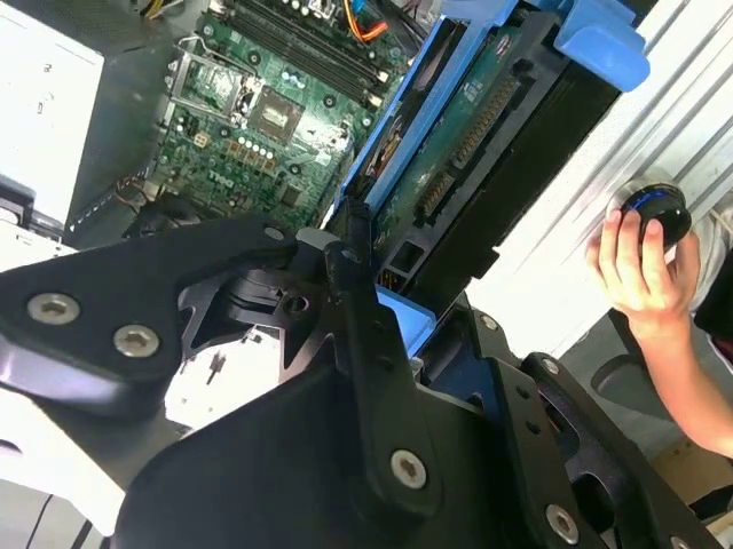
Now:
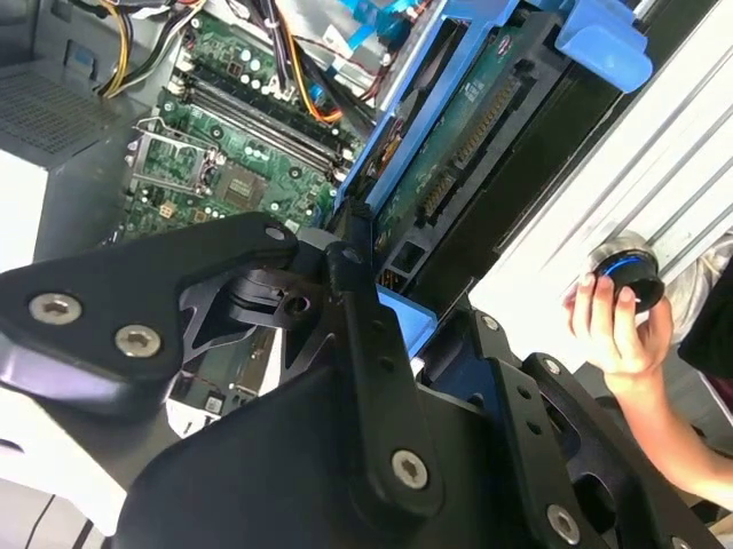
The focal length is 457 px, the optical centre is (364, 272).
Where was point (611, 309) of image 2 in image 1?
[638, 242]
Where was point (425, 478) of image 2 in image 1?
on the gripper
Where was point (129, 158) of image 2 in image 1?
[169, 79]
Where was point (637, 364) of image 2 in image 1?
[665, 299]
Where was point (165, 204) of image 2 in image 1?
[200, 133]
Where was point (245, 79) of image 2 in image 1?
[285, 1]
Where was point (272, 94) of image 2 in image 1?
[311, 13]
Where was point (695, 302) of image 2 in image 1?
[713, 265]
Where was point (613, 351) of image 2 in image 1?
[640, 286]
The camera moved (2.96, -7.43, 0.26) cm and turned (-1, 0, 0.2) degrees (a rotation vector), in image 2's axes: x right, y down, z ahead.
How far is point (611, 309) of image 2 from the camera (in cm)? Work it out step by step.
Same point in image 1: (638, 242)
Lens distortion: small
With the camera's turn undone = (638, 242) rotated by (1, 0, -0.2) degrees = (638, 233)
Parallax in y = 233 - 309 = -76 px
Pixels from centre = 233 - 272 = -39 px
Depth = (focal length · move down - pixels from centre · move ahead) / parallax = (457 · (-7.43) - (-39) · 0.26) / (-76) = (-3395.51 - (-10.14)) / (-76) = -3385.37 / (-76) = 44.5 cm
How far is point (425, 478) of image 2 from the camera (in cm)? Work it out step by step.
Same point in image 1: it moves with the camera, so can't triangulate
Depth by eye ≈ 6.4 cm
